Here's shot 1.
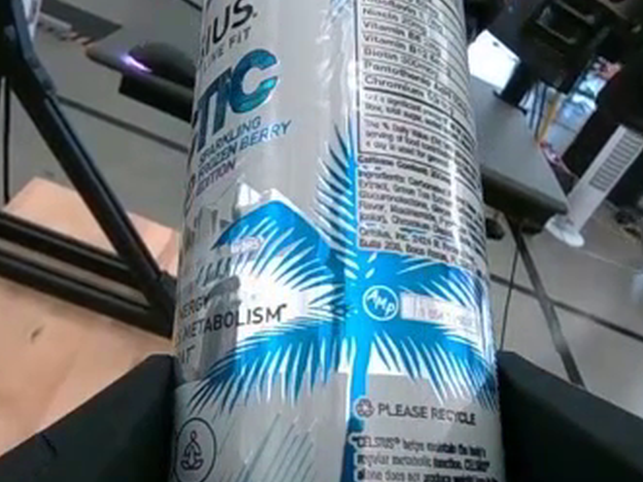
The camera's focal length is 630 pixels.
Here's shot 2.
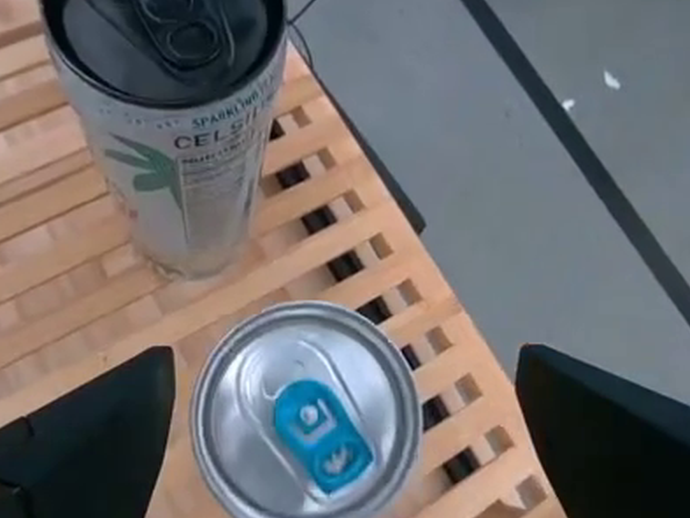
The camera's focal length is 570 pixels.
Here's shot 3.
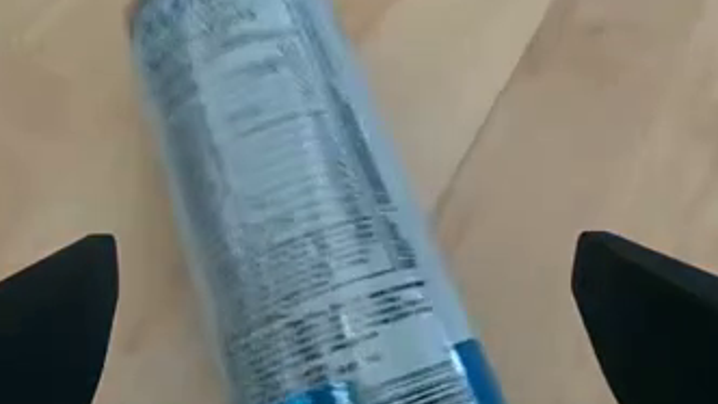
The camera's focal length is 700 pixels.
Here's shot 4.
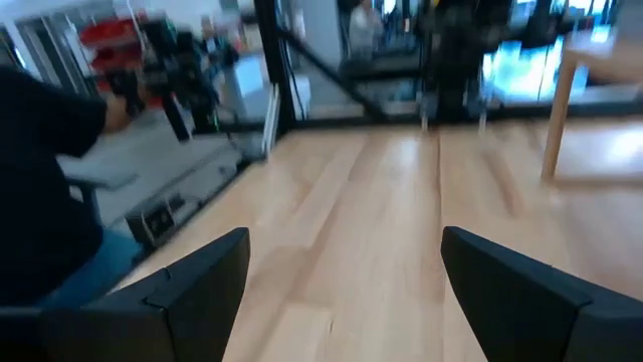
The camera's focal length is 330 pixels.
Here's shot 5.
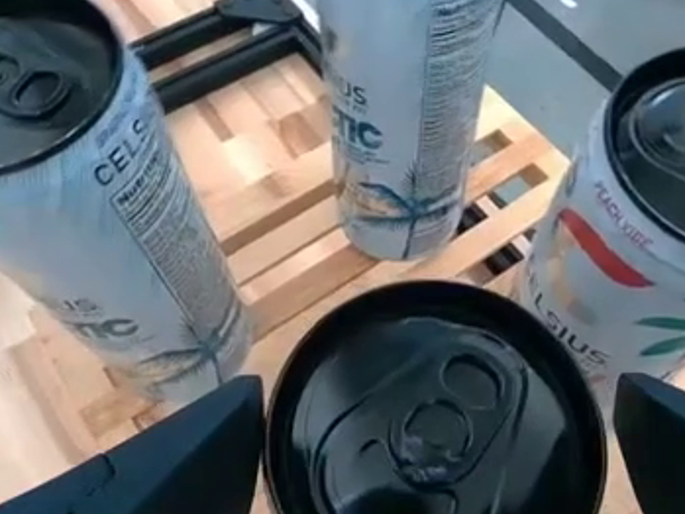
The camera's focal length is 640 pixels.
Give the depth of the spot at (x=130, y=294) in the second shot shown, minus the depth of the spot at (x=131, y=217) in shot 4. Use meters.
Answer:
-0.13 m
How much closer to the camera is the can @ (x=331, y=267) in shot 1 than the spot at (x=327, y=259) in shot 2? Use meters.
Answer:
0.20 m
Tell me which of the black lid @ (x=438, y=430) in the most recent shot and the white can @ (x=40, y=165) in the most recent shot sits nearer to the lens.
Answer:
The black lid
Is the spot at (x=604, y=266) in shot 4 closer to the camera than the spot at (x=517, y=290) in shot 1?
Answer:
Yes
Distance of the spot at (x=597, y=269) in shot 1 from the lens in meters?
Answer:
3.42 m
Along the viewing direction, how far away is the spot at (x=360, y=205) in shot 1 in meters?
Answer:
0.09 m
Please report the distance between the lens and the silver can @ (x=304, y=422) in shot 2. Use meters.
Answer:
0.13 m
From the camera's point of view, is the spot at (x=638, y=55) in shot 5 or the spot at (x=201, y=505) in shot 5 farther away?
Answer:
The spot at (x=638, y=55) in shot 5
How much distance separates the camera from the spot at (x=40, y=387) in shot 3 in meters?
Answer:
0.08 m
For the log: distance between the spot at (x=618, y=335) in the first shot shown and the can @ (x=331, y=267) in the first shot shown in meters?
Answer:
3.15 m
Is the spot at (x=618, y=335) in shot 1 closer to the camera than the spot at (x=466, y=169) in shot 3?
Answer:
No
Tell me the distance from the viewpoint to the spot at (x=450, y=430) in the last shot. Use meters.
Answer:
0.11 m
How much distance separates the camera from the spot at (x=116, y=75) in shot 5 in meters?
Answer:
0.14 m
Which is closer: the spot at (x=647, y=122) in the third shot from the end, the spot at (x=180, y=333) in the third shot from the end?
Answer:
The spot at (x=180, y=333) in the third shot from the end
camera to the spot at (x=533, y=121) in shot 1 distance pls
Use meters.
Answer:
1.29 m
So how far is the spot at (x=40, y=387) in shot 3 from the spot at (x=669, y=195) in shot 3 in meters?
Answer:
0.19 m
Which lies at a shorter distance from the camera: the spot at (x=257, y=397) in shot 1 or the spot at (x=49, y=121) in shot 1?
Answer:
The spot at (x=257, y=397) in shot 1
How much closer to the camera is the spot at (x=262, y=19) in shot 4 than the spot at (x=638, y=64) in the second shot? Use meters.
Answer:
1.16 m
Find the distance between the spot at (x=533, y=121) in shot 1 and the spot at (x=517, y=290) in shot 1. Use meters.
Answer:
1.75 m
